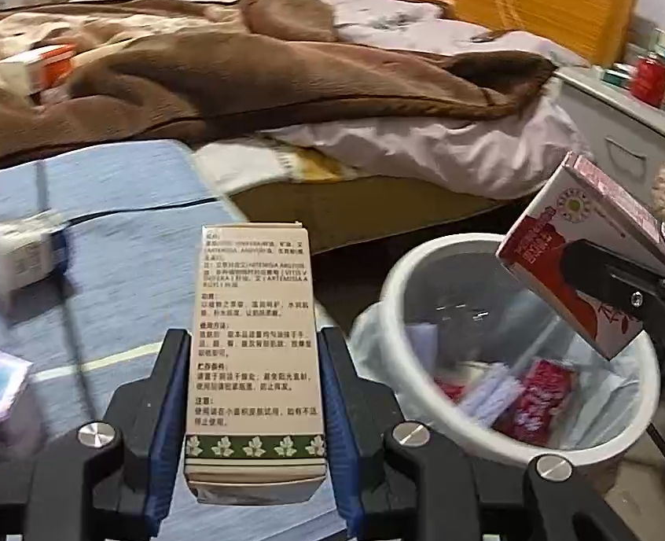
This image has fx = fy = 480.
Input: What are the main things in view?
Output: Beige box, gripper jaws, trash bin, red and white box, blue cloth, bed with brown blanket, nightstand
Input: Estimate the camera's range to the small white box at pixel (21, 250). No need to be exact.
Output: Roughly 11 inches
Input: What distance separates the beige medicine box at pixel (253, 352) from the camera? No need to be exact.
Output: Roughly 4 inches
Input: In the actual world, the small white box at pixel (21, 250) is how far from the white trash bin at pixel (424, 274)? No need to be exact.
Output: Roughly 12 inches
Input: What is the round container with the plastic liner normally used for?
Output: Holding trash
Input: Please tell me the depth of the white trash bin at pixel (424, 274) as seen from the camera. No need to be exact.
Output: Roughly 16 inches
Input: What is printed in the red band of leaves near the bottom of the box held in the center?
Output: The band is green, not red, and it has pale leaf shapes printed on it.
